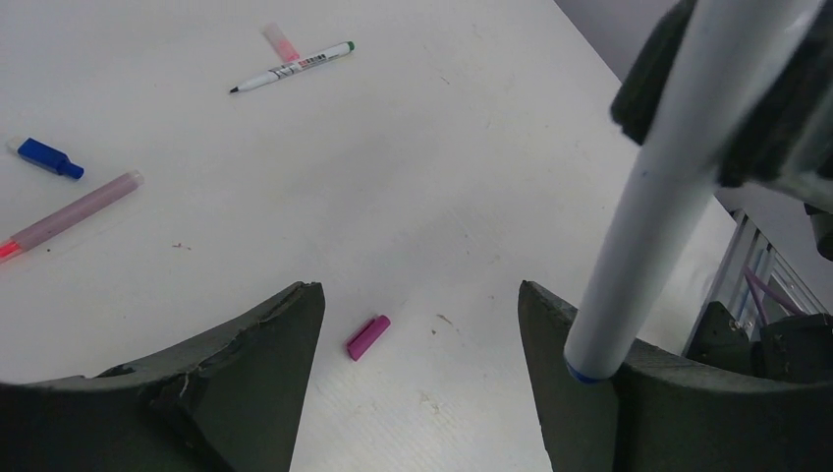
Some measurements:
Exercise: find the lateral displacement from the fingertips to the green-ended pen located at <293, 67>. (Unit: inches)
Left by 4.6 inches.
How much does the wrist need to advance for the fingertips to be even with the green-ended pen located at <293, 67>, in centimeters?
About 28.3 centimeters.
